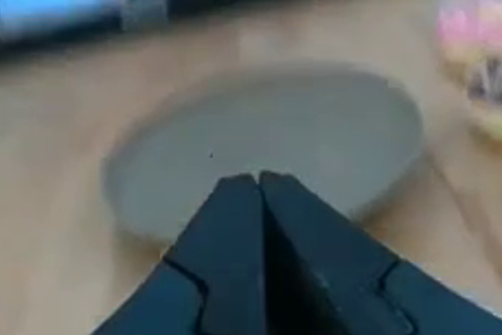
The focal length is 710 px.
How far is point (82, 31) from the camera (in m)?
0.734
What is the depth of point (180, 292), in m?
0.068
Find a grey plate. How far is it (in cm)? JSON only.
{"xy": [316, 123], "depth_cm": 46.9}
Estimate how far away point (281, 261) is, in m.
0.083
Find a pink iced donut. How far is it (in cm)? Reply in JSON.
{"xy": [487, 27], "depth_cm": 49.5}
